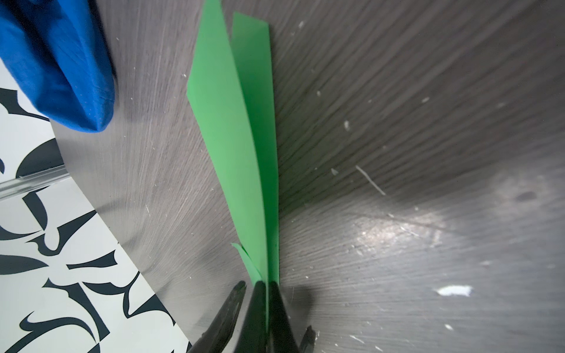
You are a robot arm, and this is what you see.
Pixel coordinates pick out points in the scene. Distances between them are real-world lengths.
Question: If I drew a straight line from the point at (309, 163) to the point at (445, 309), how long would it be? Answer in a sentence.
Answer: Taking depth into account, the point at (309, 163) and the point at (445, 309) are 3.5 inches apart.

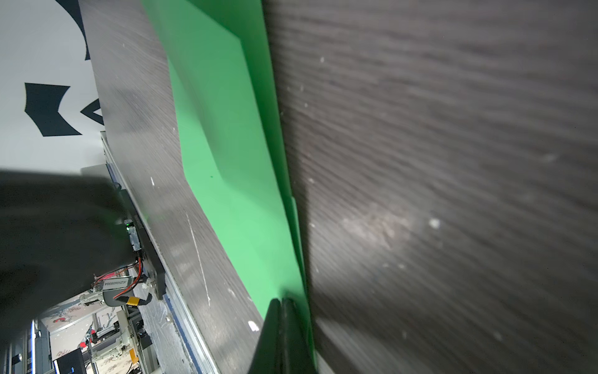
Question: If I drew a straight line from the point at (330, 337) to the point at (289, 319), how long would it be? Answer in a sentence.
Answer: Taking depth into account, the point at (330, 337) and the point at (289, 319) are 0.7 inches apart.

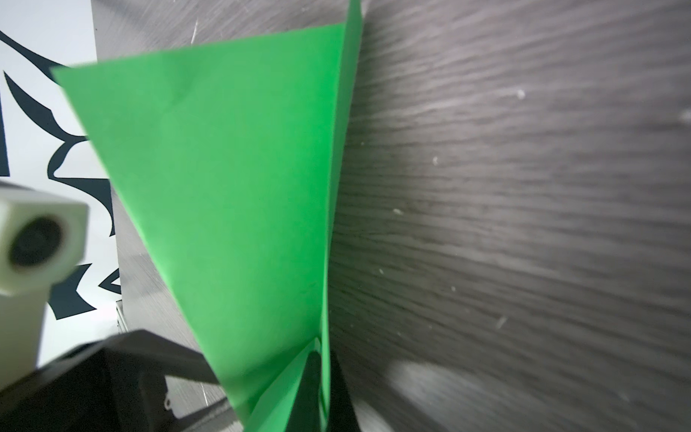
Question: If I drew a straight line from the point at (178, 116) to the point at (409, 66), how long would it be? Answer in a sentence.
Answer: Taking depth into account, the point at (178, 116) and the point at (409, 66) are 2.4 inches apart.

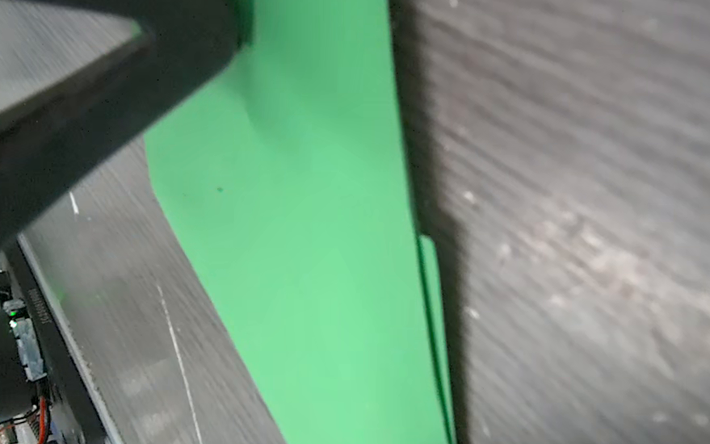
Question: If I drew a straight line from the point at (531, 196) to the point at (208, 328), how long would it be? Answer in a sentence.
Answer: Taking depth into account, the point at (531, 196) and the point at (208, 328) are 4.5 inches apart.

